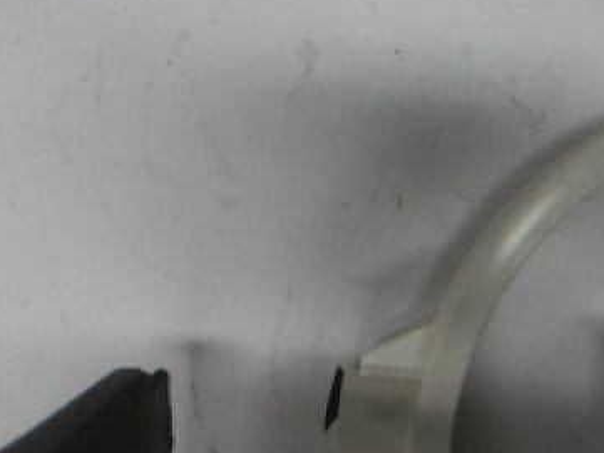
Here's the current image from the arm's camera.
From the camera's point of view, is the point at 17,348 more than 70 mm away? Yes.
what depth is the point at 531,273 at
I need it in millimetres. 139 mm.
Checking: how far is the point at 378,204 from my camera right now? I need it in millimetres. 142 mm.
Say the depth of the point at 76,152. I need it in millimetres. 148 mm.
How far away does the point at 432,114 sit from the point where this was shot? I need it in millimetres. 140 mm.
